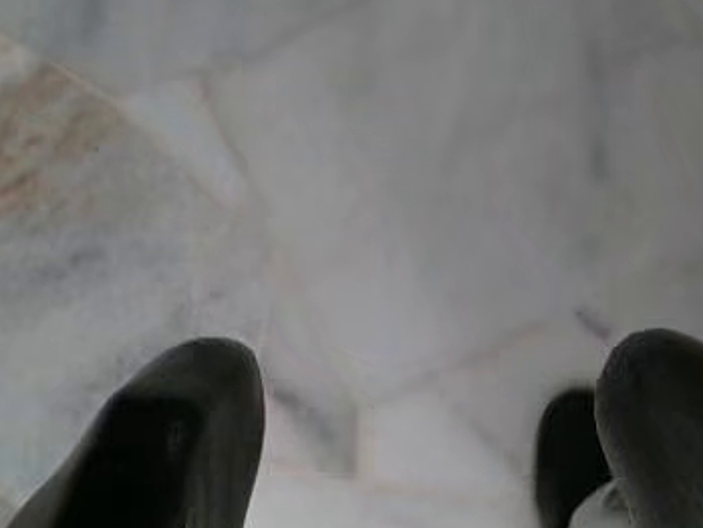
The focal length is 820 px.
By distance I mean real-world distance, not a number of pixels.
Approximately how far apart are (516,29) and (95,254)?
412mm

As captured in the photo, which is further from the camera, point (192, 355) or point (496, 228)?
point (496, 228)

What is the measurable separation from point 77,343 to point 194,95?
24.2cm

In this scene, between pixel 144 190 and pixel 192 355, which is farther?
pixel 144 190

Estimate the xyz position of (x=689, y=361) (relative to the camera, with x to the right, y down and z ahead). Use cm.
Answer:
(3.7, 1.1, 8.7)

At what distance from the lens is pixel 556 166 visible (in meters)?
0.671

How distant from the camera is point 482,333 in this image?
666 mm

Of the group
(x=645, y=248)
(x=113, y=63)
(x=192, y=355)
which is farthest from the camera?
(x=113, y=63)

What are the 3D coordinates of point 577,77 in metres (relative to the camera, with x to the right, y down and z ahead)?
(0.185, -0.152, 0.677)

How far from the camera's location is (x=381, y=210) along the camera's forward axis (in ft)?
2.272

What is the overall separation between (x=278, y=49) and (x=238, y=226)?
0.517ft

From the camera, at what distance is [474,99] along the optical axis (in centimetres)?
68.9

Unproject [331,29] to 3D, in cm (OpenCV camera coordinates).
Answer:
(-1.7, -20.0, 71.8)

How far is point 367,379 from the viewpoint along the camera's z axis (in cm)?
67.9

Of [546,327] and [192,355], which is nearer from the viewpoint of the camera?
[192,355]

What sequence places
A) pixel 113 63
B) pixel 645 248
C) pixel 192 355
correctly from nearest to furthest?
pixel 192 355, pixel 645 248, pixel 113 63

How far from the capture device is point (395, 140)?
0.696m

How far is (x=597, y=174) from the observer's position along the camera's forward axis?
2.180 ft

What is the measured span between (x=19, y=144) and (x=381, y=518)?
468 millimetres

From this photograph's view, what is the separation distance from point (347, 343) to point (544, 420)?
0.173 meters

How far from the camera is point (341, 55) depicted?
713mm

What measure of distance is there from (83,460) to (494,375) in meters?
0.613

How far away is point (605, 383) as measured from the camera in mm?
100
